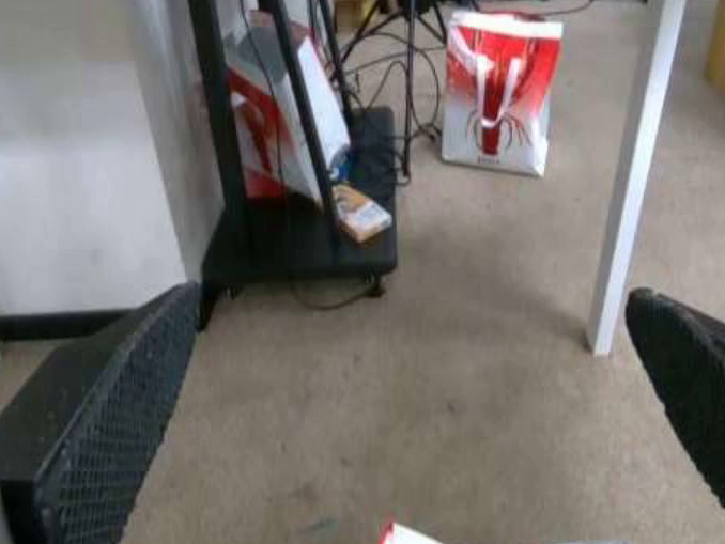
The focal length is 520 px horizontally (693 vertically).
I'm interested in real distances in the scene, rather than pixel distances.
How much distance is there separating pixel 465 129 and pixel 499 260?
381 millimetres

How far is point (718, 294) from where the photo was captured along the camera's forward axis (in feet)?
3.48

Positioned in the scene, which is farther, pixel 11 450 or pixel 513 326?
pixel 513 326

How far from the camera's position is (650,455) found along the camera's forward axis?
80.7cm

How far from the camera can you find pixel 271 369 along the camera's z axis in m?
1.00

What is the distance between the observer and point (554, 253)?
1193 mm

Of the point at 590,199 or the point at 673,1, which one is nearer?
the point at 673,1

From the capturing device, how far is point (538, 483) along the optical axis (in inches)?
31.26

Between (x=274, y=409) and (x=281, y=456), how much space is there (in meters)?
0.09

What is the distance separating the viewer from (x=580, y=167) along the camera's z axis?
4.790ft

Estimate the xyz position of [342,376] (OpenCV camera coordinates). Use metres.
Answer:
(-0.036, 0.148, 0.979)

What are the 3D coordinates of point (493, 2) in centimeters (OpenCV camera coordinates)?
(69.6, -106.8, 274.3)

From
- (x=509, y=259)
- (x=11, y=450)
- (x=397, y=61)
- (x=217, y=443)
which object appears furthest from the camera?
(x=397, y=61)

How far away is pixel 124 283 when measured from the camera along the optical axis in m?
1.05

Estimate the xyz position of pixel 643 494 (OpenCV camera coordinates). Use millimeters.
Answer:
(418, 248, 763)

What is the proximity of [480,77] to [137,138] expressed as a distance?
86.2 centimetres

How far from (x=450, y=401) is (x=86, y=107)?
2.426 ft

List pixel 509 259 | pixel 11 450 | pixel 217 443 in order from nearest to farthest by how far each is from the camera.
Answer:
pixel 11 450 < pixel 217 443 < pixel 509 259

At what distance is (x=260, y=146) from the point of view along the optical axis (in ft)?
3.90

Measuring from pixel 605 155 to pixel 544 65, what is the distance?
0.34 meters

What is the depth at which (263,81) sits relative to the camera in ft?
3.39

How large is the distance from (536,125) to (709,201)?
45.4 centimetres

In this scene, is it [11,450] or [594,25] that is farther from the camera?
[594,25]
